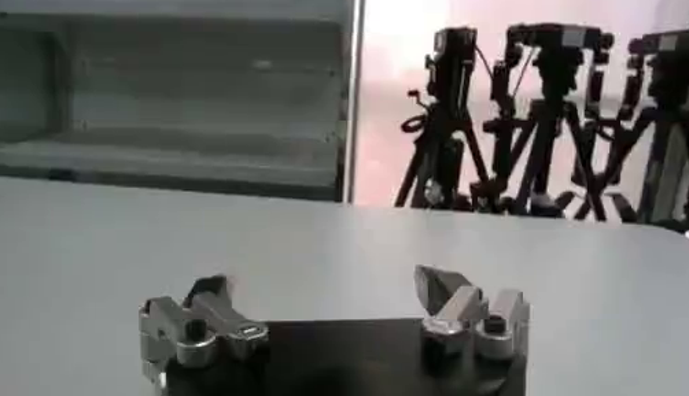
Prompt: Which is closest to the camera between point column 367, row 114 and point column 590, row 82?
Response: point column 590, row 82

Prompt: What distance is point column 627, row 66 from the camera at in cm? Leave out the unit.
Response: 122.6

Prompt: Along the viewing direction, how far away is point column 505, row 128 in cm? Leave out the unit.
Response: 109.6

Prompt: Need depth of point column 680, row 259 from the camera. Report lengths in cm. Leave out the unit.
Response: 47.1

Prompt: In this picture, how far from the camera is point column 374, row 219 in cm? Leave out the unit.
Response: 52.8

